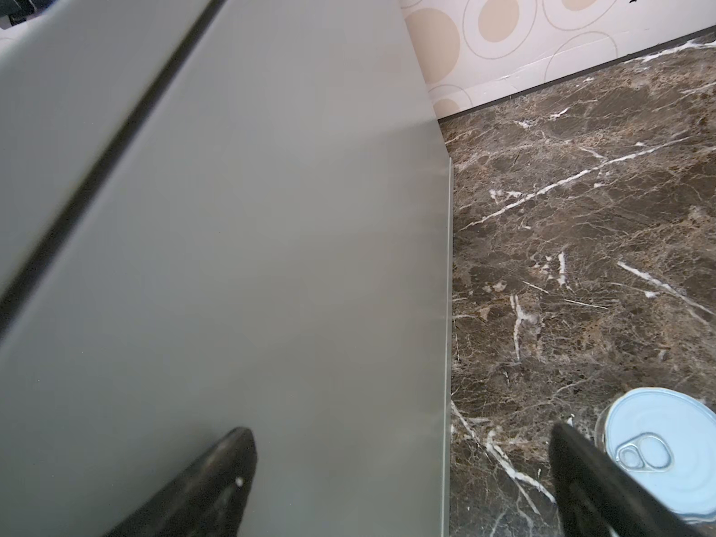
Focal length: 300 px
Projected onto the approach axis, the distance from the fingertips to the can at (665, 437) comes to 0.076 metres.
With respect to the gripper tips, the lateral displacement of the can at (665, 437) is 0.186 metres right.
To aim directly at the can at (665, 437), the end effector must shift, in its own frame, down.
